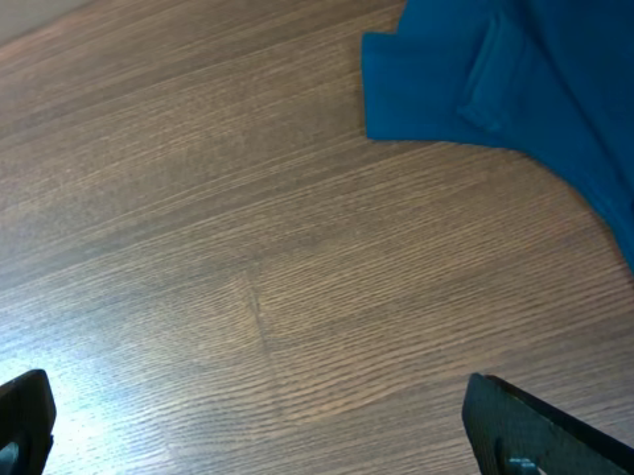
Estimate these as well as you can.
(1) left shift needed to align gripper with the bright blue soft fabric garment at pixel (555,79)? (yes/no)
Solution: no
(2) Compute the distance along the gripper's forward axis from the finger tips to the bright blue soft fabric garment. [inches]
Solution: 8.5
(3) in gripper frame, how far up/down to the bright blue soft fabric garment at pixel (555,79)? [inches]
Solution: 2.0 up
